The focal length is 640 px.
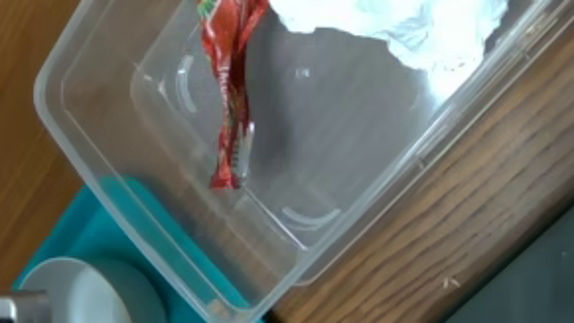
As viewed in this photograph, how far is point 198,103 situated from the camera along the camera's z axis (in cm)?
43.8

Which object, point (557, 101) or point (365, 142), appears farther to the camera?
point (365, 142)

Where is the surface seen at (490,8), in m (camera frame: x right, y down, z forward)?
(0.102, -0.077, 0.314)

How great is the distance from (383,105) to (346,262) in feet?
0.338

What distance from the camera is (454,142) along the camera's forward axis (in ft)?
1.204

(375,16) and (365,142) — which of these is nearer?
(375,16)

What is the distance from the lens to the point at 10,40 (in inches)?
20.47

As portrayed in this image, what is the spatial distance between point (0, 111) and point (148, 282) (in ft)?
0.650

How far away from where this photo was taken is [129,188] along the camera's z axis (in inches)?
18.21

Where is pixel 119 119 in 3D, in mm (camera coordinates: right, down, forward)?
(-121, -32, 465)

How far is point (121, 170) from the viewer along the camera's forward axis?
1.548 feet

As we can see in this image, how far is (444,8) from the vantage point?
0.325 metres

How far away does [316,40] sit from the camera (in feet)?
1.293

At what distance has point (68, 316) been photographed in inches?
19.98

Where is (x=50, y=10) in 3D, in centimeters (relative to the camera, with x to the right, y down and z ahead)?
(-18.7, -11.9, 49.6)

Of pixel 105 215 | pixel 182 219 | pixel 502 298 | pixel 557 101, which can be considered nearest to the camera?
pixel 557 101

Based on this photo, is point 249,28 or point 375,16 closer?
point 375,16

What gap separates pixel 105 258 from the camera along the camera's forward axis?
0.495m

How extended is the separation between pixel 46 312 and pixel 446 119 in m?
0.239

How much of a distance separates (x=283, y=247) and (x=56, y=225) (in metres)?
0.206

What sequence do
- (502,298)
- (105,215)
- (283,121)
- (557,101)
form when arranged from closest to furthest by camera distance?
(557,101)
(502,298)
(283,121)
(105,215)

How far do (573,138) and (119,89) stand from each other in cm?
29.6
